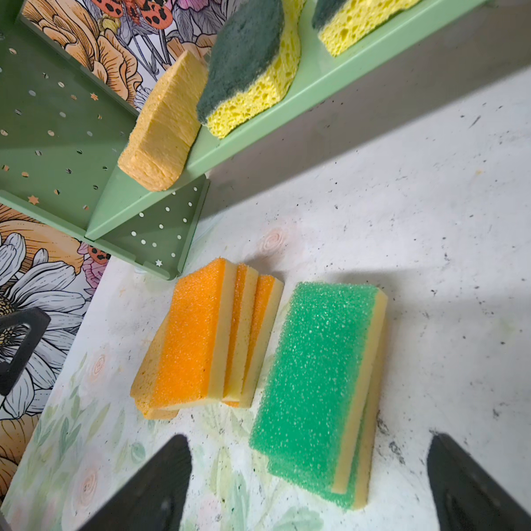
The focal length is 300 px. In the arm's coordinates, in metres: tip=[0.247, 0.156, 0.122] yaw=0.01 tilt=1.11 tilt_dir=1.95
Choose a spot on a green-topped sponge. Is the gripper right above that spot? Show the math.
Green-topped sponge: at (345, 21)
Where the gripper would land: (421, 455)
Error right in the image ~ 0.040 m, ignoring height (the point only appears left of the landing spot because of the viewpoint)
Error up in the image ~ 0.168 m
Image right, in the arm's axes = (cos(yaw), sin(yaw)) = (cos(0.01), sin(0.01)) = (1.000, 0.010)
Image up, in the arm's axes = (-sin(yaw), cos(yaw)) = (-0.010, 1.000)
Move = error right * image right + error up * image up = 0.040 * (1.000, 0.010) + 0.168 * (-0.010, 1.000) = (0.038, 0.168) m
Goal = tip + move = (0.247, 0.156) + (0.038, 0.168) = (0.285, 0.324) m
Distance to move = sqrt(0.038**2 + 0.168**2) = 0.172 m
Lined up (within 0.02 m)? 0.172 >= 0.02, so no
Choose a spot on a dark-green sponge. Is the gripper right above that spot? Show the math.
Dark-green sponge: at (244, 52)
Where the gripper would land: (421, 455)
Error right in the image ~ -0.020 m
Error up in the image ~ 0.198 m
Image right, in the arm's axes = (cos(yaw), sin(yaw)) = (cos(0.01), sin(0.01)) = (1.000, 0.010)
Image up, in the arm's axes = (-sin(yaw), cos(yaw)) = (-0.010, 1.000)
Move = error right * image right + error up * image up = -0.020 * (1.000, 0.010) + 0.198 * (-0.010, 1.000) = (-0.022, 0.198) m
Goal = tip + move = (0.247, 0.156) + (-0.022, 0.198) = (0.225, 0.354) m
Distance to move = sqrt((-0.022)**2 + 0.198**2) = 0.199 m
Lined up (within 0.02 m)? 0.199 >= 0.02, so no
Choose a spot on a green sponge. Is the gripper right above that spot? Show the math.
Green sponge: at (318, 380)
Where the gripper would land: (421, 455)
Error right in the image ~ -0.044 m
Error up in the image ~ 0.039 m
Image right, in the arm's axes = (cos(yaw), sin(yaw)) = (cos(0.01), sin(0.01)) = (1.000, 0.010)
Image up, in the arm's axes = (-sin(yaw), cos(yaw)) = (-0.010, 1.000)
Move = error right * image right + error up * image up = -0.044 * (1.000, 0.010) + 0.039 * (-0.010, 1.000) = (-0.044, 0.039) m
Goal = tip + move = (0.247, 0.156) + (-0.044, 0.039) = (0.203, 0.195) m
Distance to move = sqrt((-0.044)**2 + 0.039**2) = 0.059 m
Lined up (within 0.02 m)? 0.059 >= 0.02, so no
